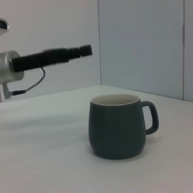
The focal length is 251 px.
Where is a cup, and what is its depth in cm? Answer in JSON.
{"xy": [119, 126], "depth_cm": 38.3}
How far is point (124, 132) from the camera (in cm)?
38.4
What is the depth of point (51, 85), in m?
0.965
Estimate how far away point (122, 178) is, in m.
0.341
